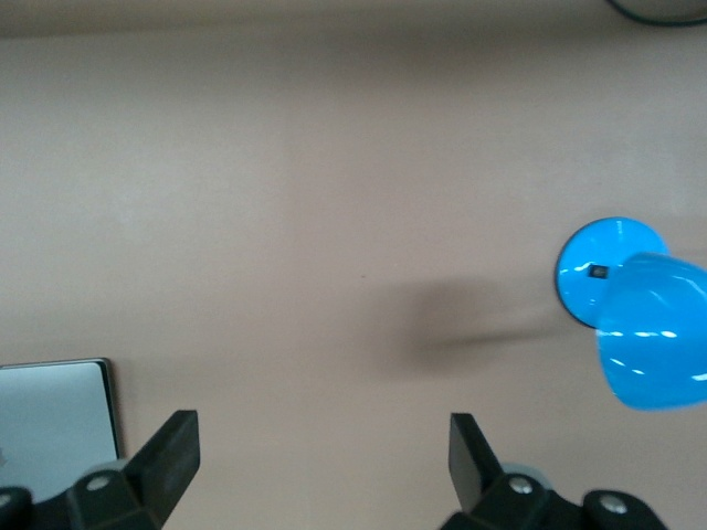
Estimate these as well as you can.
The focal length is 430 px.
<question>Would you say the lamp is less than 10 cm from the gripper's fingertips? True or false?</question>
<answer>false</answer>
